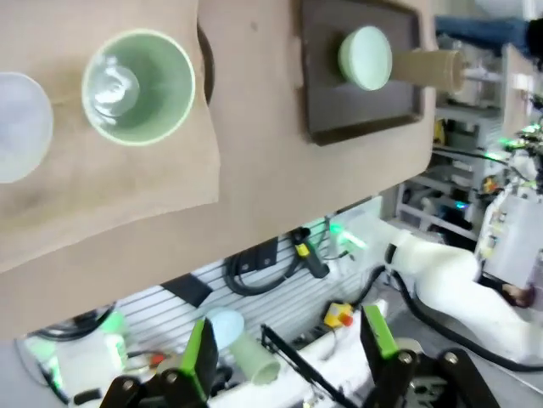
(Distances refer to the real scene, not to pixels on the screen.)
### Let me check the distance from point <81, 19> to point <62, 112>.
10.9 cm.

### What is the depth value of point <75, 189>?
32.6 cm.

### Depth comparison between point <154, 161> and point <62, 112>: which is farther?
Point <154, 161>.

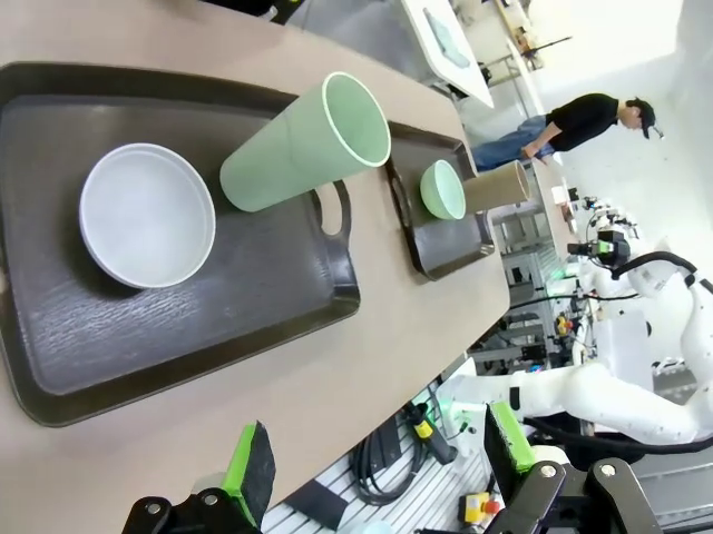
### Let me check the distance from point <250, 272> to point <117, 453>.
23.5 cm.

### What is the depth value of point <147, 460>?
29.2 cm.

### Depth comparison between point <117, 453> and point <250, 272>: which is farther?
Point <250, 272>.

